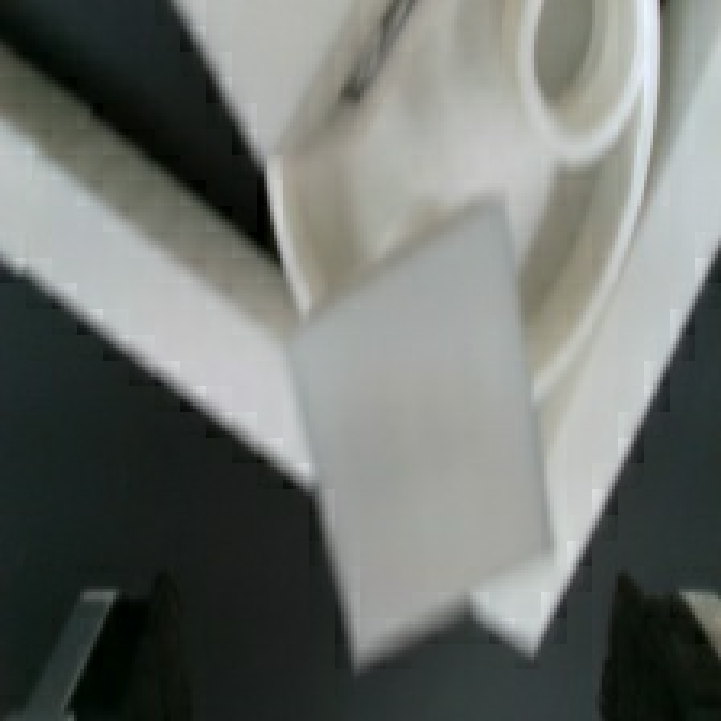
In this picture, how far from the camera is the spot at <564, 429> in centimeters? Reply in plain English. Approximately 15.2 cm.
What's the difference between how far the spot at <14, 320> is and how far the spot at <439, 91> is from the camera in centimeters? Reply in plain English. By about 3.0 cm.
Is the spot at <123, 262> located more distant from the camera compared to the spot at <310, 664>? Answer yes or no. no
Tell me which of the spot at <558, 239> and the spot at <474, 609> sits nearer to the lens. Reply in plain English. The spot at <558, 239>, I think.
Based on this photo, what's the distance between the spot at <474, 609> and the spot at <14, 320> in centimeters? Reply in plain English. Somewhere around 18.1 cm.
